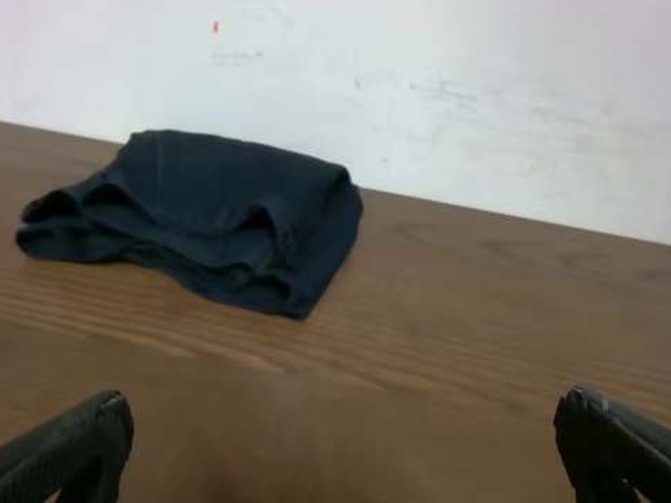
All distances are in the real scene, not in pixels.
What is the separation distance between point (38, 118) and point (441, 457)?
0.655 meters

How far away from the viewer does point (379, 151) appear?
601 millimetres

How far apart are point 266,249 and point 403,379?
155 millimetres

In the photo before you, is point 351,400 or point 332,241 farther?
point 332,241

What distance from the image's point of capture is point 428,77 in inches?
21.60

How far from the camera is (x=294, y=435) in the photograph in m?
0.282

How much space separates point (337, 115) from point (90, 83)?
0.323m

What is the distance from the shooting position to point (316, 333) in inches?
14.34

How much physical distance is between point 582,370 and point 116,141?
2.029 feet

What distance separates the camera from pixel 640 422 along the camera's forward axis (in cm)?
7.3

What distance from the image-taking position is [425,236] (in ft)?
1.750

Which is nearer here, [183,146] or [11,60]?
[183,146]

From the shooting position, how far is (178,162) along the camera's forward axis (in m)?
0.439

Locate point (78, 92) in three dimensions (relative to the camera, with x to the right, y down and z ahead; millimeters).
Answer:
(-335, -208, 598)

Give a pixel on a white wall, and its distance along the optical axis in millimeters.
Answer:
(456,84), 549 millimeters

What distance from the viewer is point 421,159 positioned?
0.601 meters

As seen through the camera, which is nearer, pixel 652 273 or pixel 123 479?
pixel 123 479

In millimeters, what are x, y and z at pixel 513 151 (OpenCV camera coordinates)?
(232, -130, 585)
